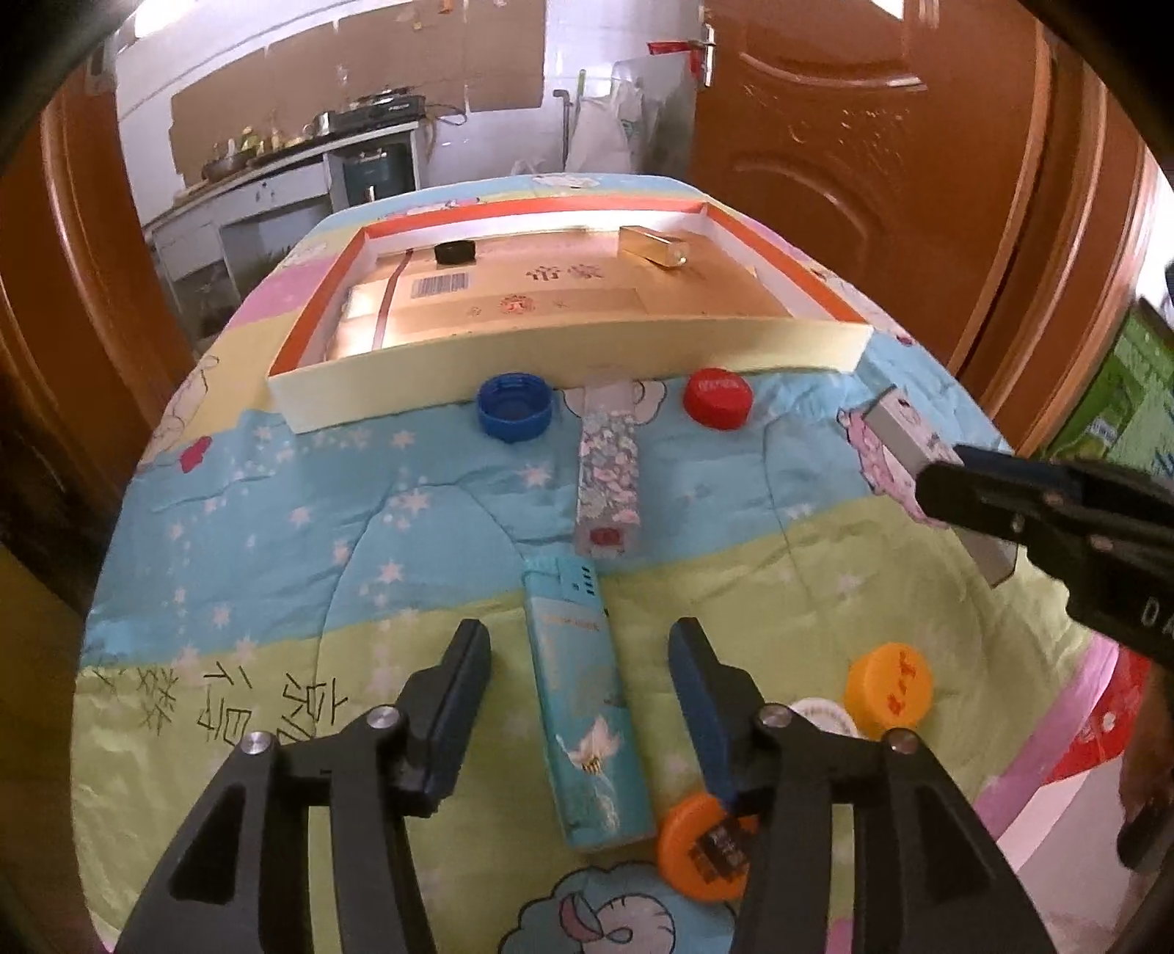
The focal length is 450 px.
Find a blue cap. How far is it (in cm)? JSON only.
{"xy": [515, 405], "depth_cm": 17.6}
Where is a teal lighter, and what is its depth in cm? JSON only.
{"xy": [593, 759], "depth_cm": 9.6}
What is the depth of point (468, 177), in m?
1.529
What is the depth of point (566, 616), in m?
0.119
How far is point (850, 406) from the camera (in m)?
0.196
